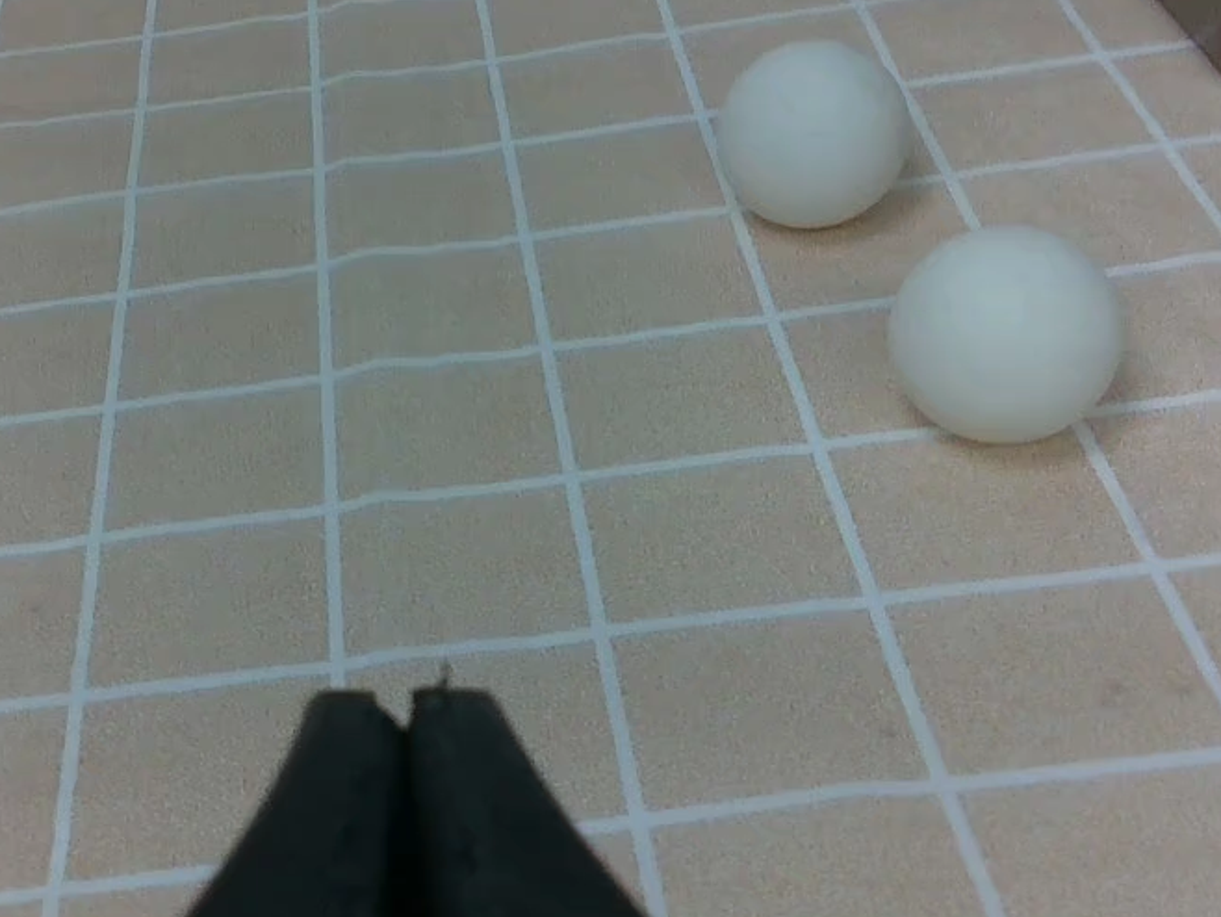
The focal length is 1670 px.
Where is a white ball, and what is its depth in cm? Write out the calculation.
Location: (1008, 301)
Opposite edges: (1006, 227), (1006, 442)
Size in pixels = 442 - 227 = 215 px
Real size: about 3.9 cm
Depth = focal length * real size / size in pixels = 1670 * 3.9 / 215 = 30.3 cm
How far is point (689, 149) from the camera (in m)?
0.399
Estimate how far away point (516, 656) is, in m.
0.296
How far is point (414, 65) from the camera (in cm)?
44.4
